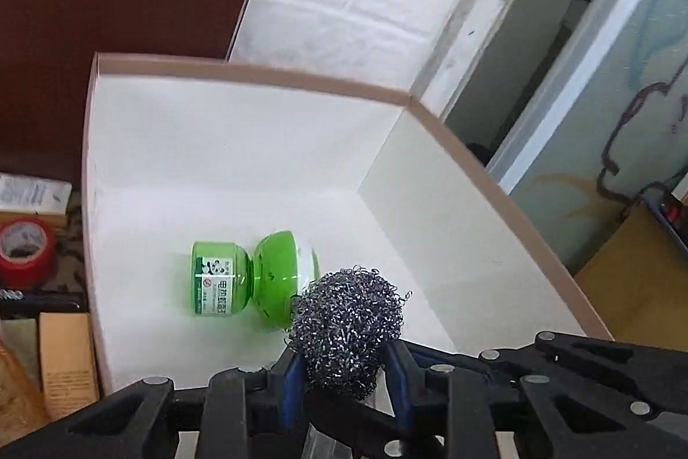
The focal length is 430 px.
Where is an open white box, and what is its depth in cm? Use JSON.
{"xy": [237, 154], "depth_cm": 32.2}
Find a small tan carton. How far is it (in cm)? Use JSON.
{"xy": [65, 364], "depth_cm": 18.0}
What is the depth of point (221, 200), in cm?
33.8
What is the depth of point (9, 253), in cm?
20.8
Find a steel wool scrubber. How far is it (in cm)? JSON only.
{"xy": [347, 329], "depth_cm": 13.9}
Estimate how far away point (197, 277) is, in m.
0.238
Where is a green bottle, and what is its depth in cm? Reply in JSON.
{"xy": [255, 279], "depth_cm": 26.2}
